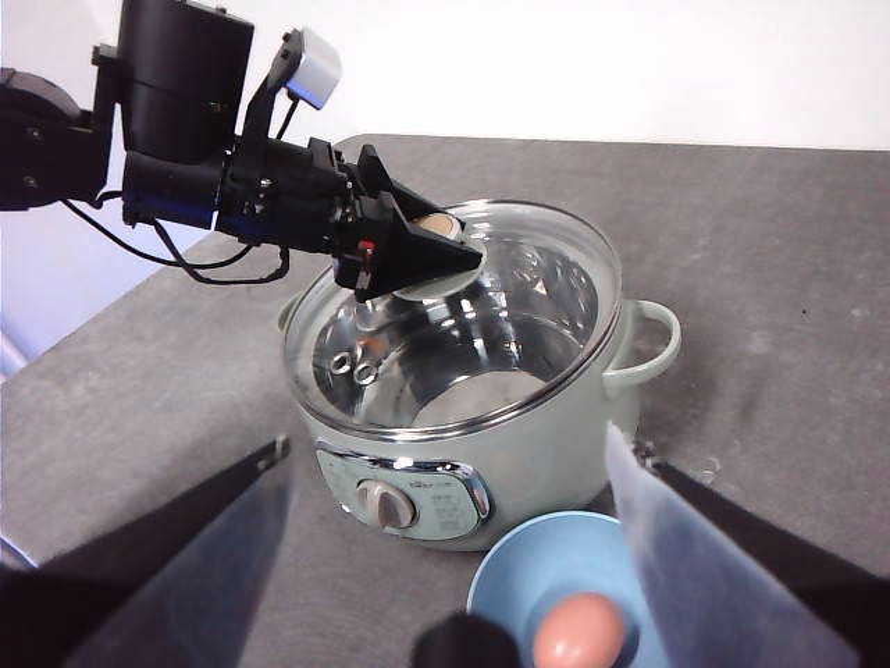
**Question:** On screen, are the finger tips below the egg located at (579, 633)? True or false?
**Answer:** false

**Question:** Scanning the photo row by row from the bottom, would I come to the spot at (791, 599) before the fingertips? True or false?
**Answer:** true

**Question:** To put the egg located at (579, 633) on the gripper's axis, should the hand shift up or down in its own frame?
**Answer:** down

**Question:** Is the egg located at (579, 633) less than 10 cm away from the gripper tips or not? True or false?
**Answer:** false

